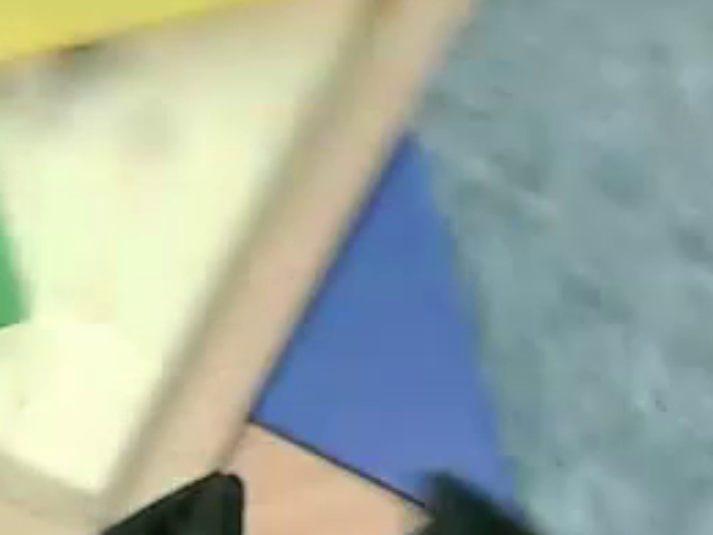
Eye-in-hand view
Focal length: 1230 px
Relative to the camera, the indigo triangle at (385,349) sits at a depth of 18.0 cm.
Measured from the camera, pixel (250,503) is 18.1 cm away.
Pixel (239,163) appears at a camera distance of 18.2 cm.
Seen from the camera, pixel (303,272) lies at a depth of 17.8 cm.
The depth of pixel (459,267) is 18.8 cm.
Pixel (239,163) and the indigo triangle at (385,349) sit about 3.5 cm from each other.
